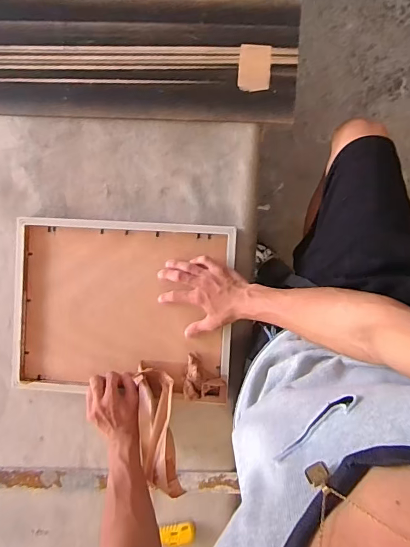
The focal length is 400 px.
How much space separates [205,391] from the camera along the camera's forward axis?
0.66m

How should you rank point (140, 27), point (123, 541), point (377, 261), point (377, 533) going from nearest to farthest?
point (377, 533), point (123, 541), point (377, 261), point (140, 27)

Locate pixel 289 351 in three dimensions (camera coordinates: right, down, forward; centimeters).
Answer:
(11.1, 10.2, 52.4)

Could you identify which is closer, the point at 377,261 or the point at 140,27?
the point at 377,261

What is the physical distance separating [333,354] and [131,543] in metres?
0.32

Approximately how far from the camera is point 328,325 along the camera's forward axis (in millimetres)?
470

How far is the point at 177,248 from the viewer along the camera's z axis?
2.239 ft

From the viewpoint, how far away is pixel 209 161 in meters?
0.68

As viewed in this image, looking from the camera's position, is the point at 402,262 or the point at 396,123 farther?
the point at 396,123

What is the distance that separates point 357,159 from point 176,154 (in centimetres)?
29.5

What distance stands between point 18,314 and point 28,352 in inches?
2.70

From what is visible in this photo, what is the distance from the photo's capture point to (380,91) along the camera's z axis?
4.651 feet

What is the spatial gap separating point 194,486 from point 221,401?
17.2 cm

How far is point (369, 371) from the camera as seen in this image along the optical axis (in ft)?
1.44

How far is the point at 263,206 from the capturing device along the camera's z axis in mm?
1408

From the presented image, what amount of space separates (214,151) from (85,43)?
0.29 metres

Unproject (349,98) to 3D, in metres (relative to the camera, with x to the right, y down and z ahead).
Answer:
(0.501, -0.605, 1.387)

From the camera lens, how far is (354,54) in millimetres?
1368

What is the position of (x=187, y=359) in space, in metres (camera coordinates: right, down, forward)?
(-0.029, 0.145, 0.672)

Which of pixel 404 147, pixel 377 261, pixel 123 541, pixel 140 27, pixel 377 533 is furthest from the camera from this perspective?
pixel 404 147

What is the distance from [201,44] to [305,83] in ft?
2.70

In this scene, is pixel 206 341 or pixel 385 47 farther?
pixel 385 47

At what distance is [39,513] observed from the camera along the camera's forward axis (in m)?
0.73
